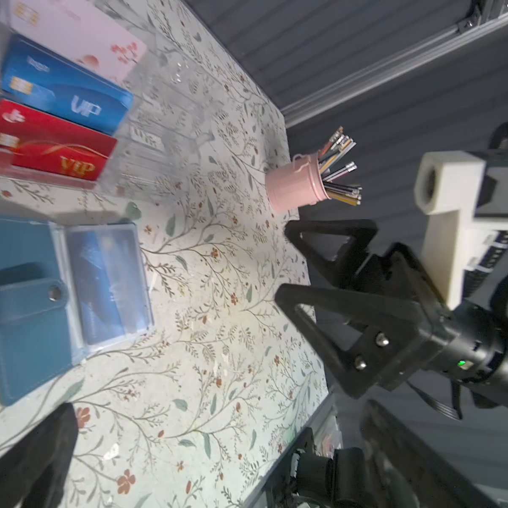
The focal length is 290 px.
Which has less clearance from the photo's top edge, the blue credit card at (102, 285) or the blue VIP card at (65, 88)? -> the blue VIP card
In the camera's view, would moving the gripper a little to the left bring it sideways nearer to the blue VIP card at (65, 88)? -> yes
